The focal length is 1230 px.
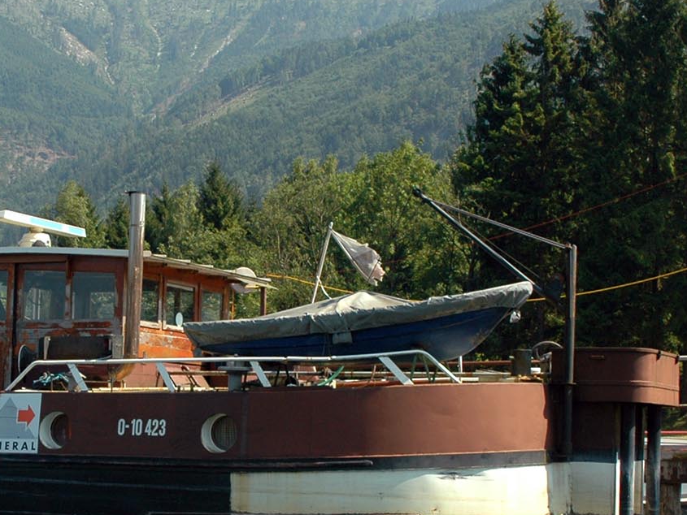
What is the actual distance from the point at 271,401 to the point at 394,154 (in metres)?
45.9

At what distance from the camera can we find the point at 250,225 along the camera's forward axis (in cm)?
6462

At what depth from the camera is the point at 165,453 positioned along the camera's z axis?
1116cm

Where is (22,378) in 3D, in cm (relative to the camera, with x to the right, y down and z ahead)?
(-322, 121, 1202)

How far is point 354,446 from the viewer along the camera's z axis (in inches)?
426

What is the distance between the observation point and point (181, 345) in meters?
14.2

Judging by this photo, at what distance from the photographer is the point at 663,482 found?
14.9 meters

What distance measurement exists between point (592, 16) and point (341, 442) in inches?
1249

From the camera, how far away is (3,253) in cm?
1343

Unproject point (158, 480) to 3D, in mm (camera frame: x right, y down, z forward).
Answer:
(-1706, 2066, 11174)

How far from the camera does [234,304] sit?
15.8m

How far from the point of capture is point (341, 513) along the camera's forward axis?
10776 mm

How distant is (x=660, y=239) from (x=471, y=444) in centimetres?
2399

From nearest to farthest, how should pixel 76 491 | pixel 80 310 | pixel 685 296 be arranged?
pixel 76 491 < pixel 80 310 < pixel 685 296

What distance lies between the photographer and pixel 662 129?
35006 mm

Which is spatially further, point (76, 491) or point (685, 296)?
point (685, 296)

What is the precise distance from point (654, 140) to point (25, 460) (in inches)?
1052

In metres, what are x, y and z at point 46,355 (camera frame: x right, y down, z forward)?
(-3.24, 1.06, 13.13)

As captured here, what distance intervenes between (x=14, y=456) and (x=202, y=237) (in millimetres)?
45530

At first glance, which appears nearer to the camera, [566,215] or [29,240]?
[29,240]

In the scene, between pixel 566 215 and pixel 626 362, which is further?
pixel 566 215

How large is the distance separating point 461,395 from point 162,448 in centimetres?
275

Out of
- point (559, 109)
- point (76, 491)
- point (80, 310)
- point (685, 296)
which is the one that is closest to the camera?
point (76, 491)
